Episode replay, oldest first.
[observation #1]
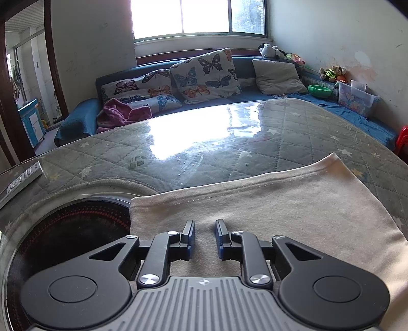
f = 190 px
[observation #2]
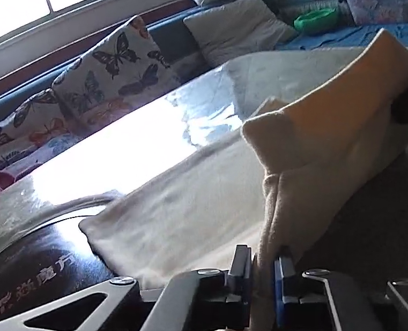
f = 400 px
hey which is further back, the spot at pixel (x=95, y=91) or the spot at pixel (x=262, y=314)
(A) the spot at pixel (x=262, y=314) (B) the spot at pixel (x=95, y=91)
(B)
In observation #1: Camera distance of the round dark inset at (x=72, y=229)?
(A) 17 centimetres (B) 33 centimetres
(A)
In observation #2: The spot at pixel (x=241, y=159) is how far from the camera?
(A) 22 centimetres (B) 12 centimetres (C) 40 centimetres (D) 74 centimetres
(C)
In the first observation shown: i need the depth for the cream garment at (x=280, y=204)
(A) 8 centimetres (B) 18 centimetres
(B)
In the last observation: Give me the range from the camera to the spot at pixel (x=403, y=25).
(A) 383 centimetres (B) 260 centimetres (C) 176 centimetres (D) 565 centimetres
(C)
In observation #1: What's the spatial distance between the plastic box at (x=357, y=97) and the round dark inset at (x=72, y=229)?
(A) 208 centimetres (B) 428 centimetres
(A)
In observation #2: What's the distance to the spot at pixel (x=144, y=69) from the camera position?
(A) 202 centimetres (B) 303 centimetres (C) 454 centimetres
(A)
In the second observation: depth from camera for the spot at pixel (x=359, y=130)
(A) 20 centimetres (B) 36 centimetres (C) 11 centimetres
(A)
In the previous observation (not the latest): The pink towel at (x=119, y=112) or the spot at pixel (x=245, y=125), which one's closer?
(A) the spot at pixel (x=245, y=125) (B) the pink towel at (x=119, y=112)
(A)
